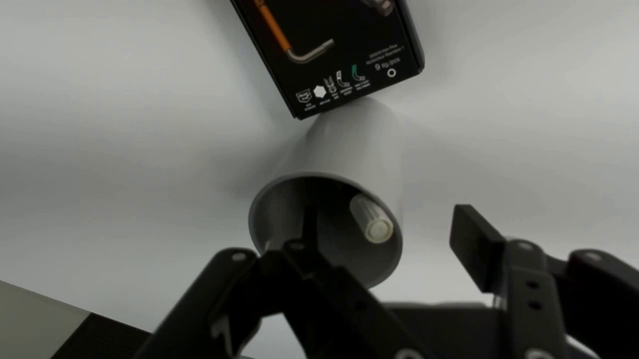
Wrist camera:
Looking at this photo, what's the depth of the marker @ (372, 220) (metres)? About 0.166 m from the camera.
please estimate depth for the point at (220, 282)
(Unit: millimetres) Around 102 mm.
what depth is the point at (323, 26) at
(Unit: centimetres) I'd estimate 22.6 cm.
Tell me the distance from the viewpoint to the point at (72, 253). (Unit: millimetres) It's 492 mm away.
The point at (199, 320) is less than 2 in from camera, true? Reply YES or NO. NO.
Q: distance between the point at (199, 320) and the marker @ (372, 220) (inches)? About 3.8 in.
